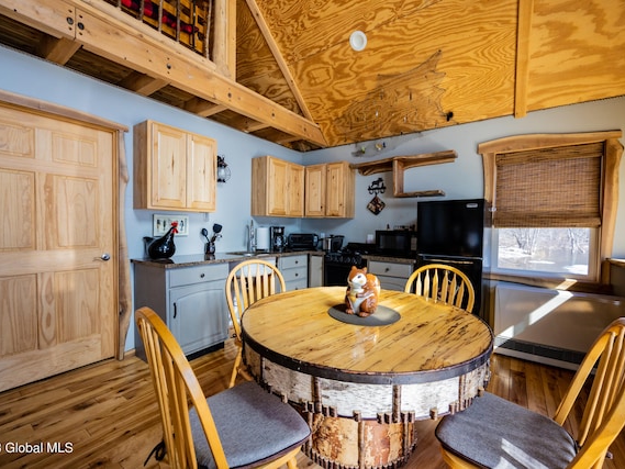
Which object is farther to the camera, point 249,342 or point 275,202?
point 275,202

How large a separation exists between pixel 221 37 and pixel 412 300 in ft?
9.46

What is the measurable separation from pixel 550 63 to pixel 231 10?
2.99 metres

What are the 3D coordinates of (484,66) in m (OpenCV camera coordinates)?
(1.63, -1.59, 2.76)

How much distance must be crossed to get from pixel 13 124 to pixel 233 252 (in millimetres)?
2196

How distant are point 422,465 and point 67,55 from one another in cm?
342

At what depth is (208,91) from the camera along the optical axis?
103 inches

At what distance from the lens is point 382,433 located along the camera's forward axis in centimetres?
139

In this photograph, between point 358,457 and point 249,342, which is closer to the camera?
point 249,342

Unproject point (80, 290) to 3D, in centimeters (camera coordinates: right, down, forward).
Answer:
(-192, 46, 242)

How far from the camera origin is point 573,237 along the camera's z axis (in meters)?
2.84

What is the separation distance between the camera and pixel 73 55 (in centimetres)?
218

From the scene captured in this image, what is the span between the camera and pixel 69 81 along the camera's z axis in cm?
228

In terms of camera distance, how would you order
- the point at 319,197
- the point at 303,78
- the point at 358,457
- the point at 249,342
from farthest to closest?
the point at 319,197
the point at 303,78
the point at 358,457
the point at 249,342

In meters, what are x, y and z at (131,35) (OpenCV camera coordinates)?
(-1.32, -1.45, 2.12)

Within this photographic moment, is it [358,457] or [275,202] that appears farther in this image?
[275,202]

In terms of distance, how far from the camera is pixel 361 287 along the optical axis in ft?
4.63

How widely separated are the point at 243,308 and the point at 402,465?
4.16 feet

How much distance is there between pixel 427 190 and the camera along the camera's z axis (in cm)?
347

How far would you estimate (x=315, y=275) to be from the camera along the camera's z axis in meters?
3.86

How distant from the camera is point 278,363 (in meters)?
1.00

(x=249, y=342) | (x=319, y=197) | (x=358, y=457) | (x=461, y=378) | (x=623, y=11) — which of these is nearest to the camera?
(x=461, y=378)

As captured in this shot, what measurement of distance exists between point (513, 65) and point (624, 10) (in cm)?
70
